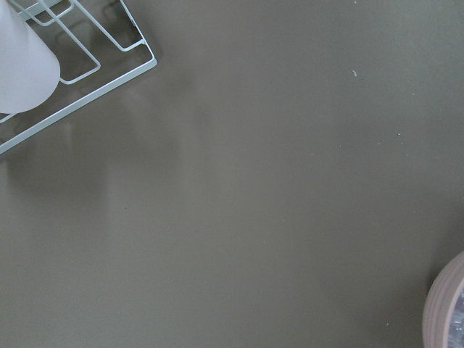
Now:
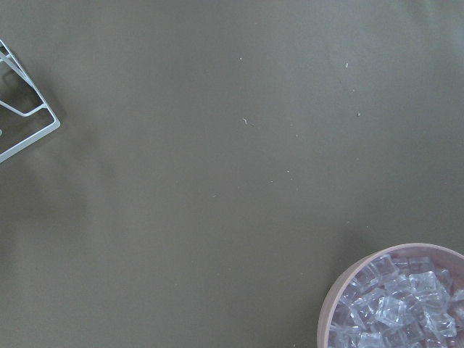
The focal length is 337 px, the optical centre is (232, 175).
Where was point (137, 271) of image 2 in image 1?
[225, 223]
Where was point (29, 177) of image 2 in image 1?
[123, 116]
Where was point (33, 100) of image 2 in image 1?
[131, 36]
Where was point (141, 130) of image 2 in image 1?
[239, 74]
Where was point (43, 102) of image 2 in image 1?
[142, 38]
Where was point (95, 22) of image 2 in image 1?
out of view
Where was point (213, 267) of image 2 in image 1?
[305, 230]
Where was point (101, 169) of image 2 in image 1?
[195, 113]
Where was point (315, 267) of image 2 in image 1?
[421, 244]
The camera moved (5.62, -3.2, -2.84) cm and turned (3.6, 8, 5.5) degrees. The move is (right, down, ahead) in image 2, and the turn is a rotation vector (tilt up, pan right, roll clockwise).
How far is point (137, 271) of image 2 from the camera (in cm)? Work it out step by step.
Same point in image 1: (225, 223)
Lens distortion: small
With the camera's turn undone = (225, 223) rotated by (-3.6, -8, -5.5) degrees = (183, 248)
Shift in x = 183 - 137 = 46 px
Pixels from centre = 183 - 232 = -49 px
Depth = (focal length * move right - pixels from centre * move ahead) / shift = (337 * 5.62 - (-49) * (-2.84)) / 46 = (1893.94 - 139.16) / 46 = 1754.78 / 46 = 38.1 cm
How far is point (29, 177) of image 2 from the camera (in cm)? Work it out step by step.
Same point in image 1: (123, 116)
Lens distortion: small
With the camera's turn undone = (123, 116) rotated by (-3.6, -8, -5.5) degrees = (65, 148)
Shift in x = 65 - 29 = 36 px
Pixels from centre = 65 - 232 = -167 px
Depth = (focal length * move right - pixels from centre * move ahead) / shift = (337 * 5.62 - (-167) * (-2.84)) / 36 = (1893.94 - 474.28) / 36 = 1419.66 / 36 = 39.4 cm
